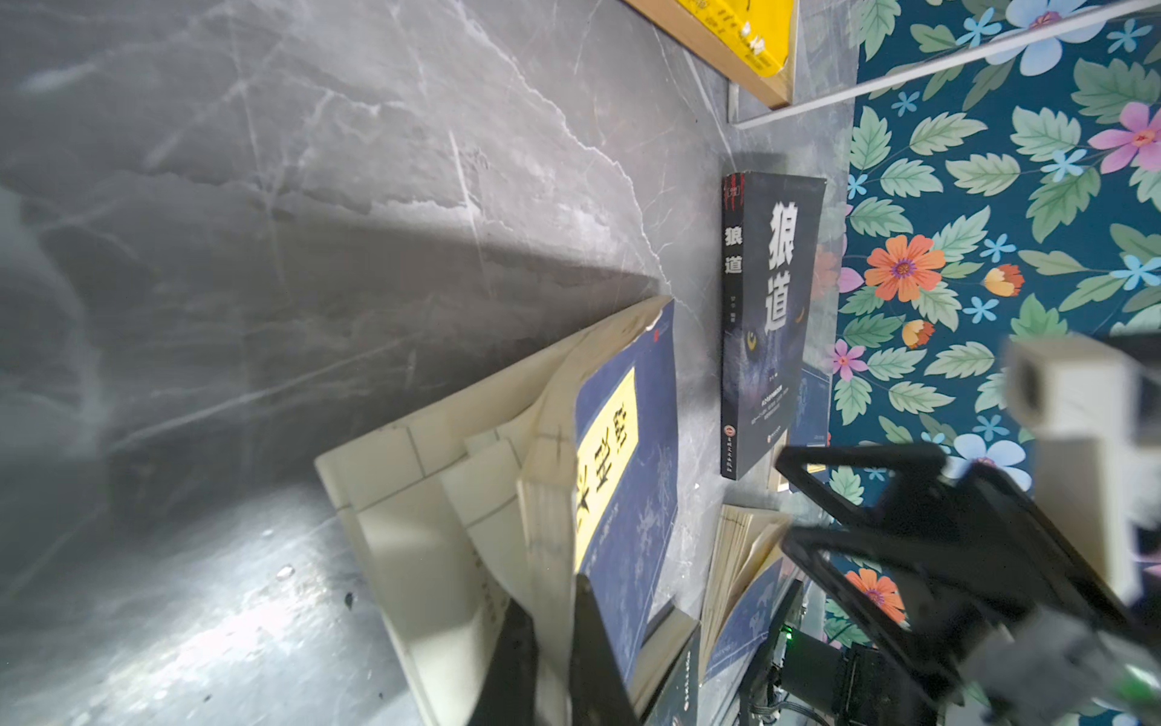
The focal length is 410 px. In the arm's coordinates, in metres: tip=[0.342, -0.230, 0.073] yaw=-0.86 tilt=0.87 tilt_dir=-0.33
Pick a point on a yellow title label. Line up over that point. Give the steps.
Yellow title label: pixel (606, 447)
Spot straight below the gripper: (424, 523)
Offset right in the image ≈ 0.034 m
Offset up in the image ≈ 0.026 m
Image right, in the arm's axes = (cos(yaw), sin(yaw)) = (cos(-0.86), sin(-0.86)) = (0.652, -0.758)
Image up, in the arm's axes = (-sin(yaw), cos(yaw)) = (0.758, 0.652)
Move = offset right · image right + offset up · image up = 0.034 · (0.652, -0.758) + 0.026 · (0.758, 0.652) = (0.042, -0.009) m
New position = tip + move = (0.342, -0.230) + (0.042, -0.009) = (0.384, -0.239) m
Length of the move = √(0.042² + (-0.009)²) = 0.043 m
Lined up before the move (within 0.02 m)? 0.043 ≥ 0.02, so no
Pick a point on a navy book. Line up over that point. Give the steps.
Navy book: pixel (771, 205)
Spot straight below the gripper: (424, 523)
Offset right in the image ≈ 0.262 m
Offset up in the image ≈ 0.148 m
Image right, in the arm's axes = (cos(yaw), sin(yaw)) = (cos(-0.86), sin(-0.86)) = (0.652, -0.758)
Image up, in the arm's axes = (-sin(yaw), cos(yaw)) = (0.758, 0.652)
Move = offset right · image right + offset up · image up = 0.262 · (0.652, -0.758) + 0.148 · (0.758, 0.652) = (0.283, -0.102) m
New position = tip + move = (0.342, -0.230) + (0.283, -0.102) = (0.625, -0.332) m
Length of the move = √(0.283² + (-0.102)²) = 0.301 m
Lined up before the move (within 0.02 m)? 0.301 ≥ 0.02, so no
